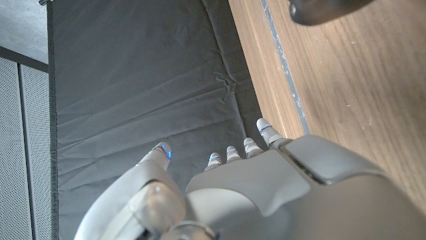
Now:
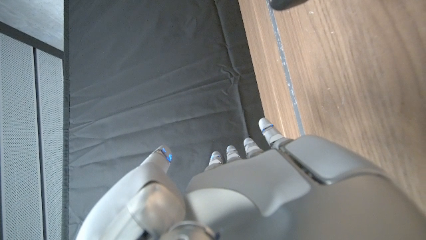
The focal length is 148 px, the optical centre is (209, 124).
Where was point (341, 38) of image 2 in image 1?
[367, 49]
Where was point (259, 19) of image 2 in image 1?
[254, 24]
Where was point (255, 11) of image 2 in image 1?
[250, 16]
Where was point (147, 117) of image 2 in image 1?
[141, 132]
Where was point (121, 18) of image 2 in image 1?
[108, 29]
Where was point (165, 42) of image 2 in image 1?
[156, 52]
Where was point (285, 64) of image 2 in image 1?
[288, 73]
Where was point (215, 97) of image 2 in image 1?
[212, 106]
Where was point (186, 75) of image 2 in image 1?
[180, 85]
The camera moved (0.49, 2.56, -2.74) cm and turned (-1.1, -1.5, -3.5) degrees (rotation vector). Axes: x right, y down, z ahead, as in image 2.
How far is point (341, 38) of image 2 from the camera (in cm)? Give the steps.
Match in image 1: (367, 49)
Lens distortion: small, but non-square pixels can throw off triangulation
Depth by eye ~ 13.6 cm
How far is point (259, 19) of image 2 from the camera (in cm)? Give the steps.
Match in image 1: (254, 24)
Lens distortion: small, but non-square pixels can throw off triangulation
Depth by eye ~ 36.3 cm
